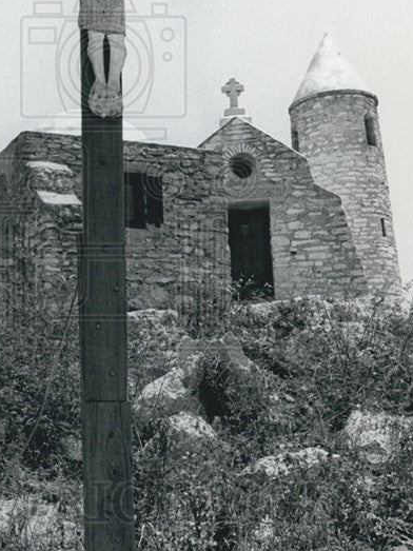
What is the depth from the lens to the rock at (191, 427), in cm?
761.3
